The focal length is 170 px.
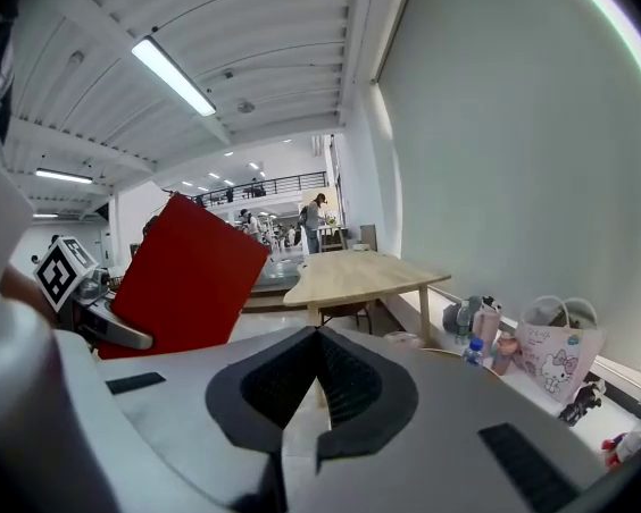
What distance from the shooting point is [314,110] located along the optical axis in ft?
7.06

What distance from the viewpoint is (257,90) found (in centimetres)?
150.7

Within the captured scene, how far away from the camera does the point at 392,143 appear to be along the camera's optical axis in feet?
4.63

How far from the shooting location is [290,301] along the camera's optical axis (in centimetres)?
73.6

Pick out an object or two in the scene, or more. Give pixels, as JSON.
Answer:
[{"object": "book", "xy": [179, 277]}]

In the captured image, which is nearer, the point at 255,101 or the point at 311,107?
the point at 255,101

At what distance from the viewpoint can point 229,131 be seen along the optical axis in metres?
2.22

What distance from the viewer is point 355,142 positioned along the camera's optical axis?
199.9 cm

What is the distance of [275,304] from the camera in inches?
90.44

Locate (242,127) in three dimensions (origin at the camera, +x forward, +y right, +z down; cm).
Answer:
(223.9, -128.1, -210.2)

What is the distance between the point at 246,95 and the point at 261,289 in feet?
9.14

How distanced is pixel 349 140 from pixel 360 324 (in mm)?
2501

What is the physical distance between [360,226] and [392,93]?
170.2 centimetres

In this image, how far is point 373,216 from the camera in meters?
1.90

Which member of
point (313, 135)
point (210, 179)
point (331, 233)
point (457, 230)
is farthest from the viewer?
point (210, 179)

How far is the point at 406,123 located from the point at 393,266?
3.826 ft

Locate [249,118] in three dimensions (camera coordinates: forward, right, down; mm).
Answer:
(2049, -1087, -2096)

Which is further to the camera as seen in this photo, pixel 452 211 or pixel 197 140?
pixel 197 140
